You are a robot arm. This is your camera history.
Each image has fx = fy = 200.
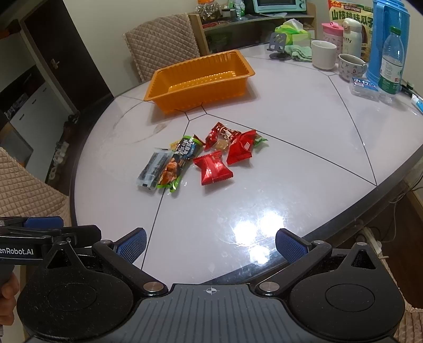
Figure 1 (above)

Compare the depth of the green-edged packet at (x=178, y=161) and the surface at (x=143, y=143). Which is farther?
The surface at (x=143, y=143).
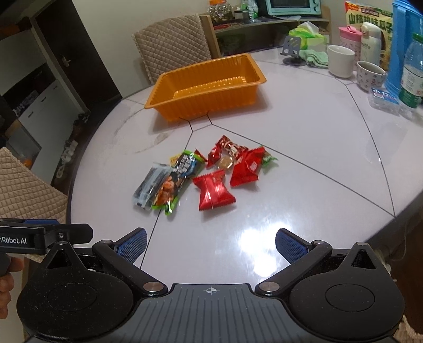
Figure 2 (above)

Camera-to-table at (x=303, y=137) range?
About 33.4 cm.
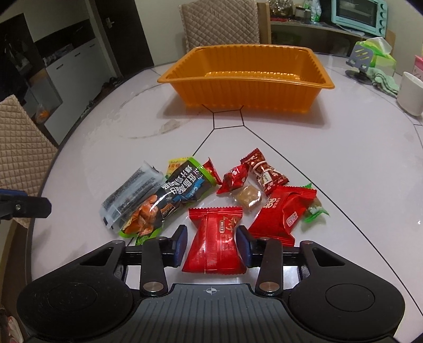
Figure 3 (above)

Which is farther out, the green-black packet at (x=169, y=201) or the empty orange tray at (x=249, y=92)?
The empty orange tray.
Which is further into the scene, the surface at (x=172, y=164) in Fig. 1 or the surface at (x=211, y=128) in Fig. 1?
The surface at (x=211, y=128) in Fig. 1.
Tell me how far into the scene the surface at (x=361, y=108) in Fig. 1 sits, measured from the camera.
About 35.9 cm.
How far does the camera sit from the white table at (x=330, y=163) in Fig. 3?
About 22.0 cm.
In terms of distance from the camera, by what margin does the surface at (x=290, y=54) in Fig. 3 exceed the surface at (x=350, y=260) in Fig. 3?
About 19.7 cm.
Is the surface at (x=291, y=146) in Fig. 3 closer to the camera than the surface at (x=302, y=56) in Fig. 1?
Yes.
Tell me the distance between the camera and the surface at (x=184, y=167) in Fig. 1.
About 36.9 cm.
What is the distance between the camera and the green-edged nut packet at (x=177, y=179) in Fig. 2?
About 31.1 cm.
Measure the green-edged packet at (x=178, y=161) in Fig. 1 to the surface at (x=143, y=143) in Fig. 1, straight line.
About 15.3 cm.
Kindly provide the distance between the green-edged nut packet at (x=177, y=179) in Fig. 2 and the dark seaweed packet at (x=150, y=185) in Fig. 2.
About 5.1 cm.
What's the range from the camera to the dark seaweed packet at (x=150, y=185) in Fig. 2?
About 32.3 cm.
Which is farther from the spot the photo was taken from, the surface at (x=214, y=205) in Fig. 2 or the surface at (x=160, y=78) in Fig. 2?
The surface at (x=160, y=78) in Fig. 2.
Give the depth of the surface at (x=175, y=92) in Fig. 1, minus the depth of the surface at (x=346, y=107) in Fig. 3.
13.2 cm.
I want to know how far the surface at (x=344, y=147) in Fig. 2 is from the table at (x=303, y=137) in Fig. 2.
About 8.2 cm.
